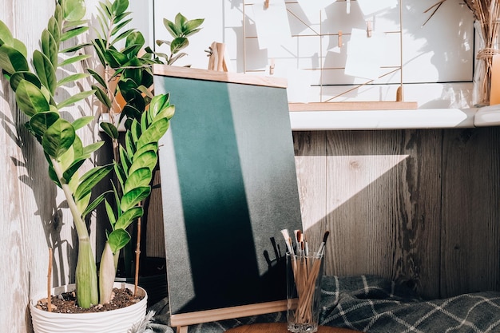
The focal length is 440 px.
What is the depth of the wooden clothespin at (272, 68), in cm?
155.3
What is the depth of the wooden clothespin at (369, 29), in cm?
150.4
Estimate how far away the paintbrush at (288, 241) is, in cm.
113.0
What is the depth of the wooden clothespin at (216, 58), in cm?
129.7
